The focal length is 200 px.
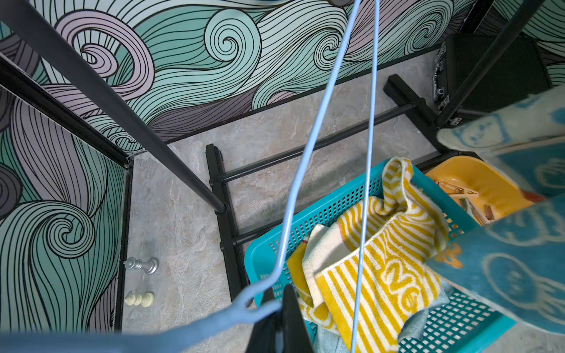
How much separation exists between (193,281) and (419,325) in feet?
1.38

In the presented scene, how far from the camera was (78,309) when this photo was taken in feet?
1.32

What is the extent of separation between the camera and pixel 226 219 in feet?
1.46

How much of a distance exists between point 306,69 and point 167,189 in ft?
1.74

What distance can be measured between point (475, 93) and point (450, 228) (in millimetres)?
348

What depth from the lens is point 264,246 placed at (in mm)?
356

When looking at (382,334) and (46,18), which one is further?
(46,18)

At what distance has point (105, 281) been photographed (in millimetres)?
475

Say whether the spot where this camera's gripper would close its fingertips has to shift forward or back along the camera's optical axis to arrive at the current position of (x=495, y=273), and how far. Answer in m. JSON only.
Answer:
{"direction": "forward", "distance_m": 0.106}

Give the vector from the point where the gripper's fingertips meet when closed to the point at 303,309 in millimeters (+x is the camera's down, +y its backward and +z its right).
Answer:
(165, -256, 43)

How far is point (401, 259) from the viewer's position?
31.1cm

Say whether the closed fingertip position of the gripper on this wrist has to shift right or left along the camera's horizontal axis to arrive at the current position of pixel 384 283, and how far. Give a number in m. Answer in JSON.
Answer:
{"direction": "right", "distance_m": 0.159}

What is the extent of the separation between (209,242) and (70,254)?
28.7cm

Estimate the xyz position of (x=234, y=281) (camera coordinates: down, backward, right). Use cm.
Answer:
(18.6, -38.9, -8.8)

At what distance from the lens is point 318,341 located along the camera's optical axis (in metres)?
0.33

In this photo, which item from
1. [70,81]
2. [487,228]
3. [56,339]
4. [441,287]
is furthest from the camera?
[441,287]

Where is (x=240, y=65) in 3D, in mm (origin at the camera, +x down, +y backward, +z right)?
(-301, -554, -106)

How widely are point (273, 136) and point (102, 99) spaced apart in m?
0.42

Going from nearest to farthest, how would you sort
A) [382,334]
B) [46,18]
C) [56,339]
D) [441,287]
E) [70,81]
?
1. [56,339]
2. [70,81]
3. [382,334]
4. [441,287]
5. [46,18]

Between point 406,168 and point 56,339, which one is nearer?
point 56,339

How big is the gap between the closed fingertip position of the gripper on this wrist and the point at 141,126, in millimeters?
242

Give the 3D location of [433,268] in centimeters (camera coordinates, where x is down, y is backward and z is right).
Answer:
(10.8, -25.8, 20.3)

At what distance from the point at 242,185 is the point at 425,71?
0.64 m

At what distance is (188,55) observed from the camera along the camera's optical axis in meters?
0.50

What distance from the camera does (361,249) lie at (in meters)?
0.27

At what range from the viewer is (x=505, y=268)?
0.638 ft

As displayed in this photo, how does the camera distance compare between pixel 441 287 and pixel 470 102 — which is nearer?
pixel 441 287
